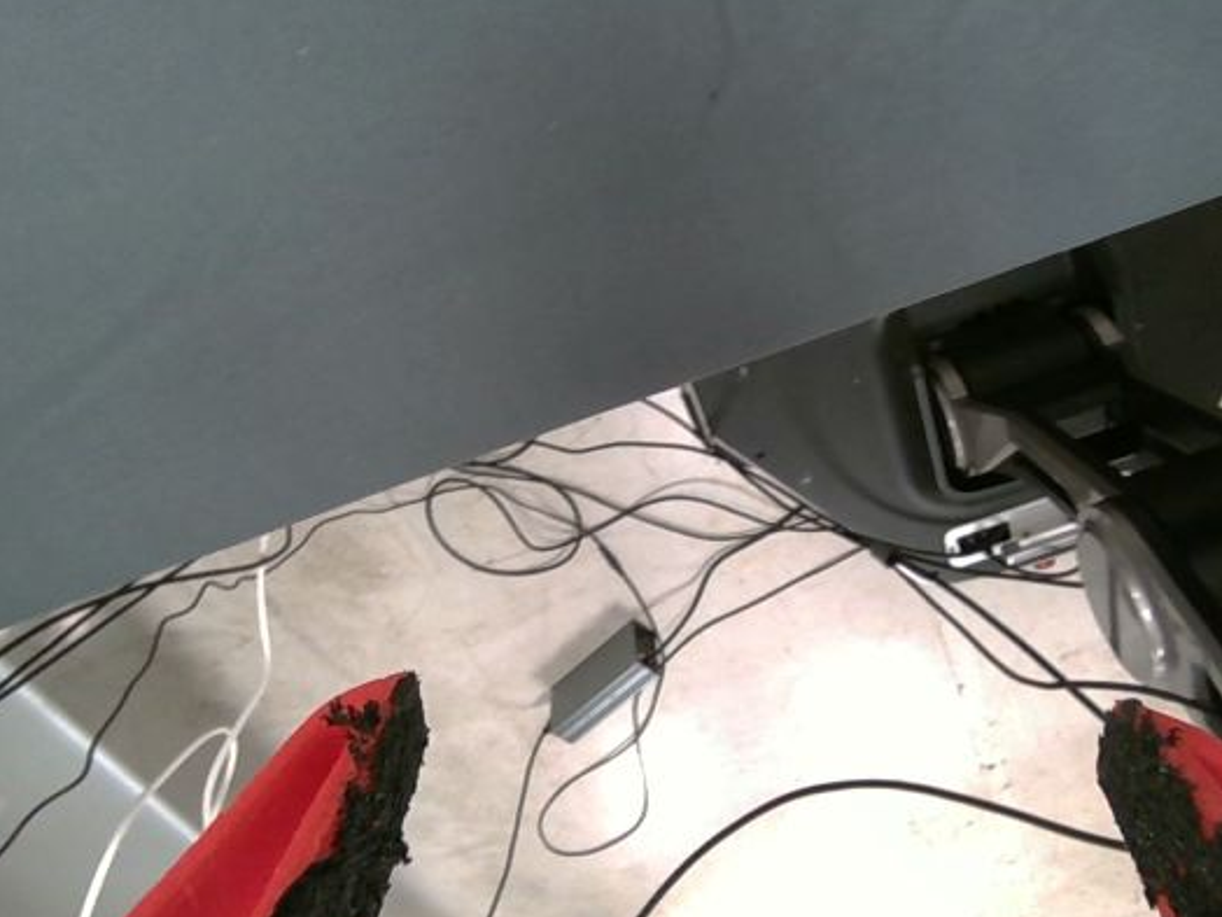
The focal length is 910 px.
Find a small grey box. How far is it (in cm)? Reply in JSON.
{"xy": [614, 670], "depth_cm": 153.7}
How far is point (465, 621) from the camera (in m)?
1.537
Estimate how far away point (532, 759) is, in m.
1.765
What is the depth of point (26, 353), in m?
0.218
